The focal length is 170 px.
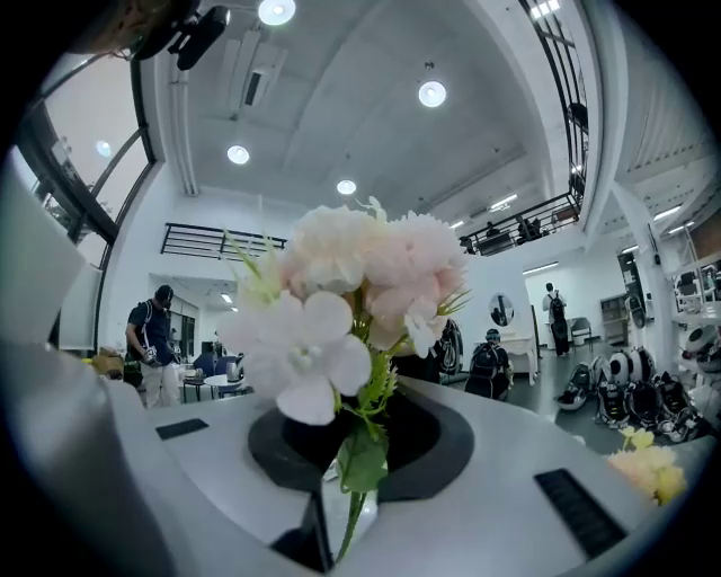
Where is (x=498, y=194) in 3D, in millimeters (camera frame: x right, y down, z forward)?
(5015, -3606, 4879)

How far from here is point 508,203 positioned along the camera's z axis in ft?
15.776

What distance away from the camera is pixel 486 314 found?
8.942ft

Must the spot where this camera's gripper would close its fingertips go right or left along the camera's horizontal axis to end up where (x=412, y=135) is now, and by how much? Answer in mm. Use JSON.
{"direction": "right", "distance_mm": 1282}

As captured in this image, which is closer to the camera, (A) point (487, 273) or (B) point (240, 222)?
(A) point (487, 273)

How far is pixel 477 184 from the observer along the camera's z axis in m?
4.720

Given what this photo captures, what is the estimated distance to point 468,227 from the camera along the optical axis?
241.17 inches

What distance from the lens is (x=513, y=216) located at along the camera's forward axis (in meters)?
3.599

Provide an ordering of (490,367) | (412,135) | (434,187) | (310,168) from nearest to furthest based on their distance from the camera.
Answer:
(490,367) → (412,135) → (310,168) → (434,187)

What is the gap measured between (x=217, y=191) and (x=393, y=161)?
5.213 m

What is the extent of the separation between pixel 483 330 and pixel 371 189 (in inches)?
204.68

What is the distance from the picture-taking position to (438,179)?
482.9cm

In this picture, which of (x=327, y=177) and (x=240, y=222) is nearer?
(x=240, y=222)

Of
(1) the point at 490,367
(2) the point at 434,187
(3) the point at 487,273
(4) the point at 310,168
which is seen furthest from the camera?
(2) the point at 434,187

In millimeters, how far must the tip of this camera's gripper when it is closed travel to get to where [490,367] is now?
2164

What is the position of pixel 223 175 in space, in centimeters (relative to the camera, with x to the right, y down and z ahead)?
(-412.5, -338.6, 355.2)

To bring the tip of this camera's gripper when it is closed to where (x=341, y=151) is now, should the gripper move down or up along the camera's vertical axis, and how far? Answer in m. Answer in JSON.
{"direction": "up", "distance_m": 3.848}

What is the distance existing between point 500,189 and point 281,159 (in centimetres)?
733.8

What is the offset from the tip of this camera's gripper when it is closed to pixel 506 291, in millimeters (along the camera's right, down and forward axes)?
(2610, -41, 2484)

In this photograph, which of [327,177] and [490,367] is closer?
[490,367]

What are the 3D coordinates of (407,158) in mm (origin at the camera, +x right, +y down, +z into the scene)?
(1246, -3857, 4145)

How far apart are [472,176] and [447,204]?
1417 millimetres

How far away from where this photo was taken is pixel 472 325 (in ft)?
9.343

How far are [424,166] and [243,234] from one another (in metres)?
5.548

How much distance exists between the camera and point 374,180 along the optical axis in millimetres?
4873

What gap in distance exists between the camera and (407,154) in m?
4.035

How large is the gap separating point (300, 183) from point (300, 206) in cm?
74.8
